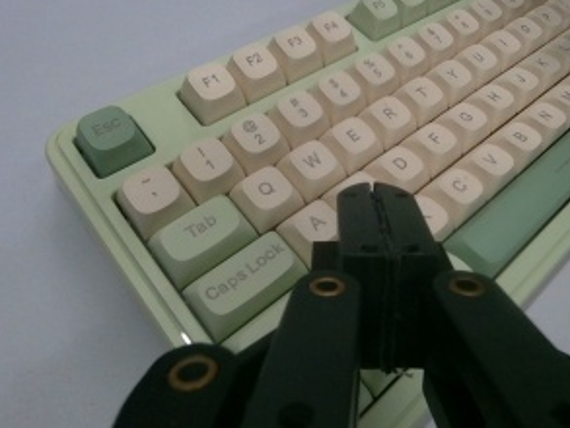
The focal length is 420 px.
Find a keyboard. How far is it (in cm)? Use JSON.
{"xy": [479, 90], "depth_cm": 17.3}
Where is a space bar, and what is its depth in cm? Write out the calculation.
Location: (497, 232)
Endpoints: (531, 166), (567, 201)
Apparent span = sqrt((567 - 531)^2 + (201 - 166)^2) = 50 px
True span ≈ 1.7 cm
Depth = focal length * true span / apparent span = 420 * 1.7 / 50 = 14.3 cm
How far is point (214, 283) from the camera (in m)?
0.12
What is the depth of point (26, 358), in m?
0.13
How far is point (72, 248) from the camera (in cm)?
15.0
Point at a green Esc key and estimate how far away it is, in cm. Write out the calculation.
Location: (109, 141)
Endpoints: (96, 112), (125, 167)
Apparent span = sqrt((125 - 96)^2 + (167 - 112)^2) = 62 px
True span ≈ 2.0 cm
Depth = focal length * true span / apparent span = 420 * 2.0 / 62 = 13.5 cm
